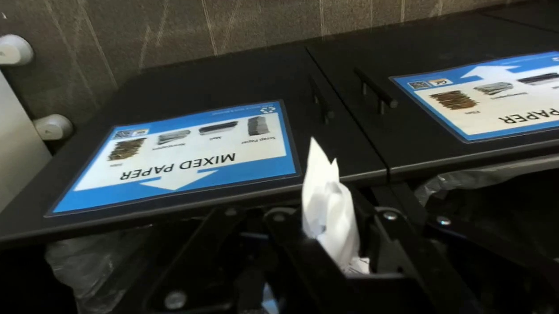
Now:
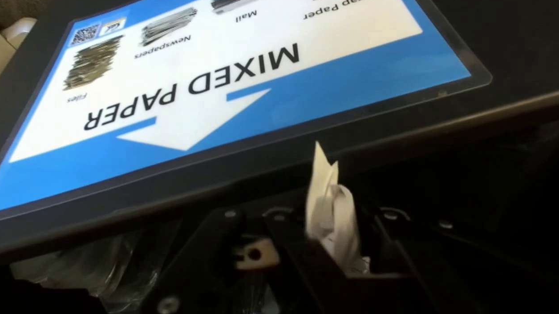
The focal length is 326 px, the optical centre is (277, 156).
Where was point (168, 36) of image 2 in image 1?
[173, 141]
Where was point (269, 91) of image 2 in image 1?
[218, 171]
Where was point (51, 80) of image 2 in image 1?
[100, 155]
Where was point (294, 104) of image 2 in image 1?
[227, 176]
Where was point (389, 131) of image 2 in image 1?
[261, 188]
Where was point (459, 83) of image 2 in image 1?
[290, 174]
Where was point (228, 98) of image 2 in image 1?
[198, 172]
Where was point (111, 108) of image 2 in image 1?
[136, 171]
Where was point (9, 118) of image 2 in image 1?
[71, 171]
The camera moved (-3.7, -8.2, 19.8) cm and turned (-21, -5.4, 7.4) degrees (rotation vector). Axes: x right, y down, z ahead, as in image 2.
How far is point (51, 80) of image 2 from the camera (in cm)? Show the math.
Match in image 1: (100, 155)
Lens distortion: small
Corrected for the turn = (100, 155) rotated by (21, 5.4, -7.4) degrees = (123, 55)
Disparity in x = 123 - 51 = 72 px
Pixels from centre = 123 - 277 = -154 px
Depth = (focal length * move right - pixels from centre * move ahead) / disparity = (326 * (-3.7) - (-154) * 19.8) / 72 = (-1206.2 - (-3049.2)) / 72 = 1843 / 72 = 25.6 cm
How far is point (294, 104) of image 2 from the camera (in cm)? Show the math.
Match in image 1: (227, 176)
Lens distortion: small
Corrected for the turn = (227, 176) rotated by (21, 5.4, -7.4) degrees = (252, 59)
Disparity in y = 59 - 104 = -45 px
Pixels from centre = 59 - 156 = -97 px
Depth = (focal length * move down - pixels from centre * move ahead) / disparity = (326 * (-8.2) - (-97) * 19.8) / (-45) = (-2673.2 - (-1920.6)) / (-45) = -752.6 / (-45) = 16.7 cm
